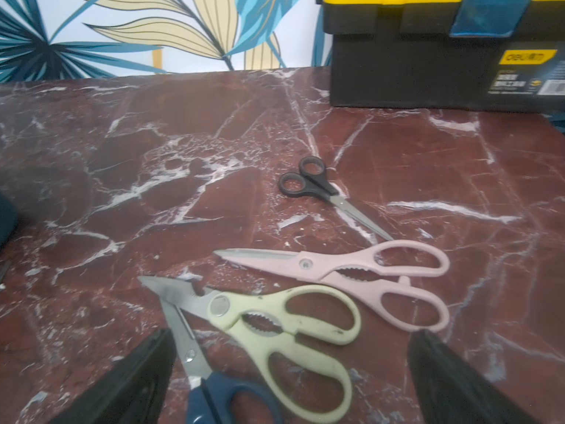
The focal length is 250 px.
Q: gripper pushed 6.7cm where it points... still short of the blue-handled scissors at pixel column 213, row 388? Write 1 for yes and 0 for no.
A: 0
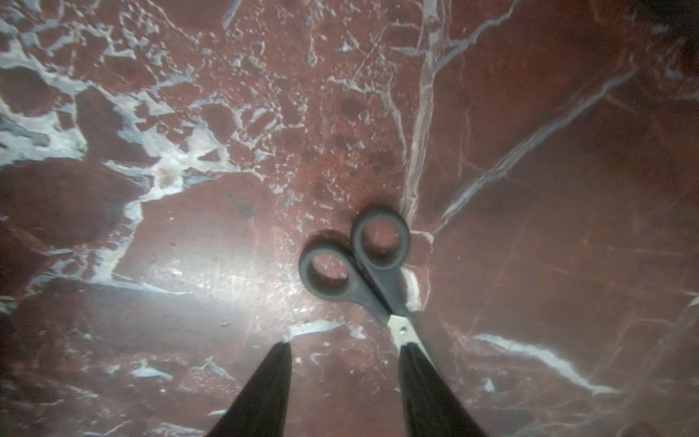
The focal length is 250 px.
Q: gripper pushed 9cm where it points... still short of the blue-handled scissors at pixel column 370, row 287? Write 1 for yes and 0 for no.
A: 0
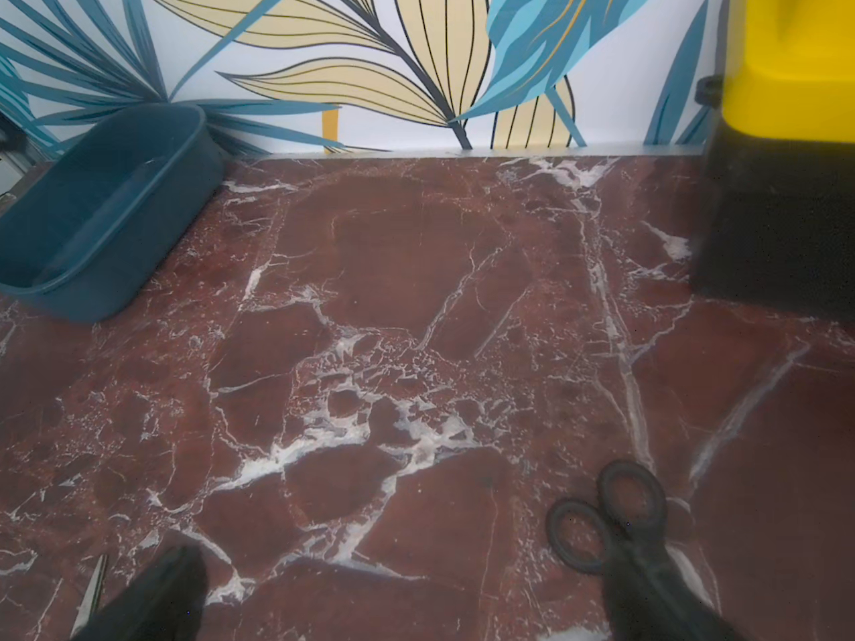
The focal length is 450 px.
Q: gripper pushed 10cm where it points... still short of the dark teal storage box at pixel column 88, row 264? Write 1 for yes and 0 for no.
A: 1
